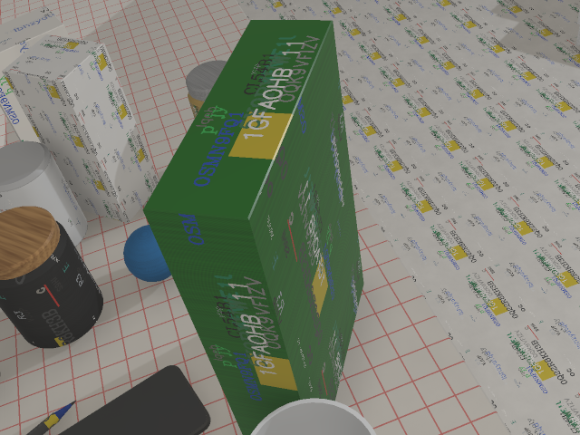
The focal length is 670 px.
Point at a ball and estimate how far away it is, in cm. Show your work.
Position in the image: (145, 256)
Edges: (132, 232), (154, 281)
Apparent size = √((154 - 132)² + (281 - 232)²) = 54 px
Actual size ≈ 5.2 cm
Distance from the camera = focal length × actual size / apparent size = 670 × 5.2 / 54 = 64.5 cm
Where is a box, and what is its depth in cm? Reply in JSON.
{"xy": [266, 220], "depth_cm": 34.1}
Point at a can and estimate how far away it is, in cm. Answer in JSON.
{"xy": [39, 186], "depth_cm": 65.0}
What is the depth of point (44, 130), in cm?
67.2
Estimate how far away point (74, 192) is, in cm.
73.8
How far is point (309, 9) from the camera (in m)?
2.668
